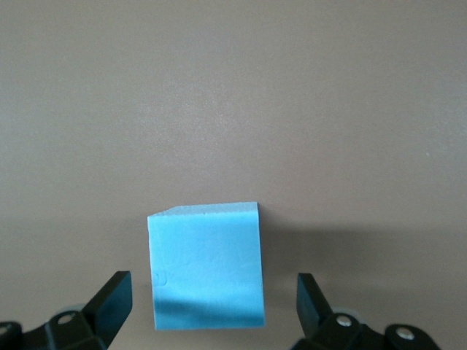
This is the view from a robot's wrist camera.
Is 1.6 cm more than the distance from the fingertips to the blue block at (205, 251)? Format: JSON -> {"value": false}
